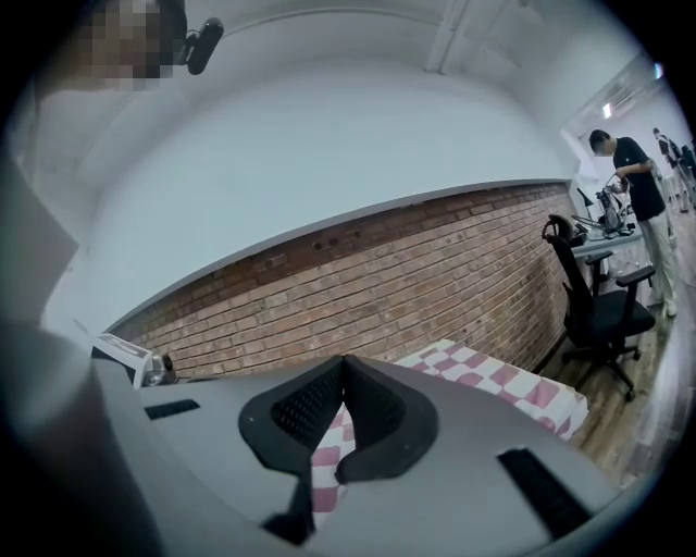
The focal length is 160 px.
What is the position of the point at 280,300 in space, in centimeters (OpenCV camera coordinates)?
(-31.3, 11.3, 70.8)

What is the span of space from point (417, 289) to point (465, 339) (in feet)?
1.275

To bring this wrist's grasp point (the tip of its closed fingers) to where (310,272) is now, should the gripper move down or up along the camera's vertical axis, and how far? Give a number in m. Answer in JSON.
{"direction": "up", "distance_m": 0.069}

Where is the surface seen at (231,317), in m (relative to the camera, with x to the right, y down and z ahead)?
(-0.576, 0.201, 0.690)

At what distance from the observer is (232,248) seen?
0.588 meters

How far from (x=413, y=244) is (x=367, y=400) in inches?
30.79

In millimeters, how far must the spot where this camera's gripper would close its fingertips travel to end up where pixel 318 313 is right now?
625

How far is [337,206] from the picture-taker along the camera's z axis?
62.1 cm

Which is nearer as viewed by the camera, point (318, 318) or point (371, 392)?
point (371, 392)

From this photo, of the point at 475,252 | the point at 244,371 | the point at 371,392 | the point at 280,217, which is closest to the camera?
the point at 371,392

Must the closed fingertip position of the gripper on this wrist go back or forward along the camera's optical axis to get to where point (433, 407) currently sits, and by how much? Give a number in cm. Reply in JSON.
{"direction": "back", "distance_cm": 6.2}

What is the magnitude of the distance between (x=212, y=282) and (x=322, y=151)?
838mm

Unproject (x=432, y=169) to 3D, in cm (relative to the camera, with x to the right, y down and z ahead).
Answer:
(39.8, -51.3, 66.0)

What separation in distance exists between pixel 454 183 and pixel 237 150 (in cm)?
110.4

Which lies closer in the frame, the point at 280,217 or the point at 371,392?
the point at 371,392

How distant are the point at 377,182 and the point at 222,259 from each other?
735mm

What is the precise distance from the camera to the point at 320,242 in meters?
0.743

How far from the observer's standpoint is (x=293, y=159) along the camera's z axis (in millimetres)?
635

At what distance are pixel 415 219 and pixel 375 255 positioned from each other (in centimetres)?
28.9

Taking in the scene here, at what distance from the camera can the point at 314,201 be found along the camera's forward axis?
24.37 inches

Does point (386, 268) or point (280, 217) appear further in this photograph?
point (386, 268)

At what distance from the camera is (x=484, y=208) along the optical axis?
80.3 centimetres

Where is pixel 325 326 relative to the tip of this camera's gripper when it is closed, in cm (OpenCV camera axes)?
(-9.7, 17.1, 59.5)

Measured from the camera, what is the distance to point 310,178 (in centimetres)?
62.8

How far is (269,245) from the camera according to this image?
657 millimetres

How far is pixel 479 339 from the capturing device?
2.340 ft

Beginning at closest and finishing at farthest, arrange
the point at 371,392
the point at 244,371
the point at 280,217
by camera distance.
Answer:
the point at 371,392 < the point at 280,217 < the point at 244,371
